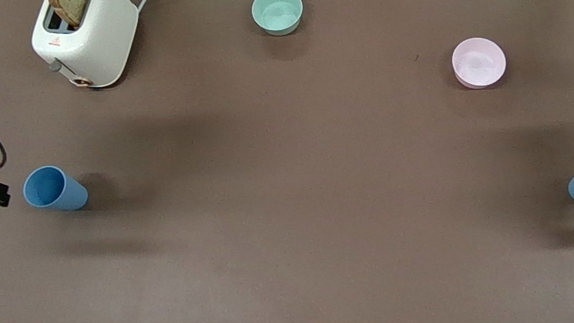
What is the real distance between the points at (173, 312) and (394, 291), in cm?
44.2
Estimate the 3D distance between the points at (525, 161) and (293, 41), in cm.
60.1
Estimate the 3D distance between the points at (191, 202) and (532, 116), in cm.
77.2
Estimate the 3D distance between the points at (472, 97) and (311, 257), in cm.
50.4
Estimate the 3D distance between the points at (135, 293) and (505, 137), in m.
0.841
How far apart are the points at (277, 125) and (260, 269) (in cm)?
31.5
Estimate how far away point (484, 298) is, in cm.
100.6
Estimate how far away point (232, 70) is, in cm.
119.9
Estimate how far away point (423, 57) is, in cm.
119.9
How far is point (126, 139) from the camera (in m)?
1.144
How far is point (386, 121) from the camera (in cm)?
114.4
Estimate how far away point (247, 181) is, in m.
1.104
